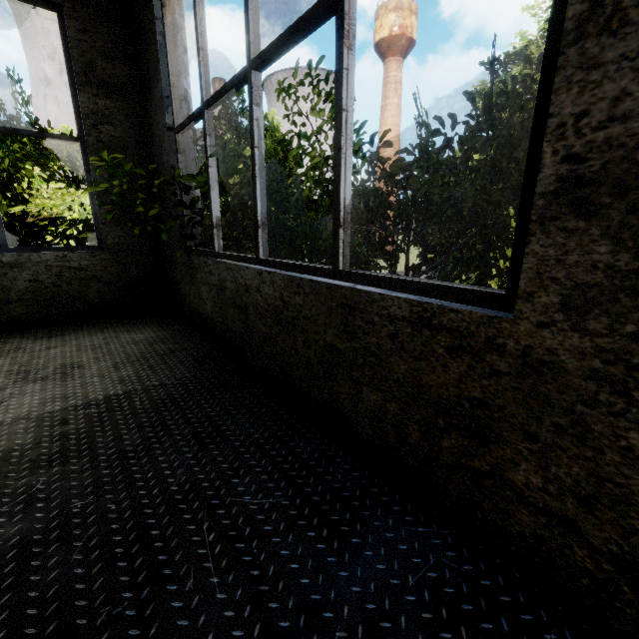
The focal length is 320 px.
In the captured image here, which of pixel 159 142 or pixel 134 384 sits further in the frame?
pixel 159 142

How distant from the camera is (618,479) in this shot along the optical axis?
0.87 metres

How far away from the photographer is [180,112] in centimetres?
350

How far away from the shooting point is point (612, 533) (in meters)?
0.90

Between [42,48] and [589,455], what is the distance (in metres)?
81.7

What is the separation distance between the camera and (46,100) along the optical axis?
5366 cm

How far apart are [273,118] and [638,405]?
15873 millimetres

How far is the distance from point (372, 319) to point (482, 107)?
4.03m

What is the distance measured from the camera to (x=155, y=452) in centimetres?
176

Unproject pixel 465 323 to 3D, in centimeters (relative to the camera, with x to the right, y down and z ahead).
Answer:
(53, 2, 115)

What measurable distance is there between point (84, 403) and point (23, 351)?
163cm

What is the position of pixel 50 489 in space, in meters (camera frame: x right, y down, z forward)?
(-1.27, 0.80, 1.51)

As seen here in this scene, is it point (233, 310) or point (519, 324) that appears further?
point (233, 310)

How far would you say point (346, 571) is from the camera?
3.78 feet

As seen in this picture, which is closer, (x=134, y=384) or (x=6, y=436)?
(x=6, y=436)

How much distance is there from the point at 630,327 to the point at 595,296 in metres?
0.11

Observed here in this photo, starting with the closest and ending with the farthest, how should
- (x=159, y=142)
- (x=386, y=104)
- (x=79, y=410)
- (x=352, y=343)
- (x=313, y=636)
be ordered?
(x=313, y=636), (x=352, y=343), (x=79, y=410), (x=159, y=142), (x=386, y=104)

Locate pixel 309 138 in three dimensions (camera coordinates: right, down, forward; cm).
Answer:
(-12, -204, 359)

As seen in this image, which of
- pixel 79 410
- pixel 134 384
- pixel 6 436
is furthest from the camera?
pixel 134 384

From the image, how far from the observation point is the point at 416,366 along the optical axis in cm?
135

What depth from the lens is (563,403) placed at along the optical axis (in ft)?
3.11

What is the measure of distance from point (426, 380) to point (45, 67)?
8025cm

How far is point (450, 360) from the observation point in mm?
1221
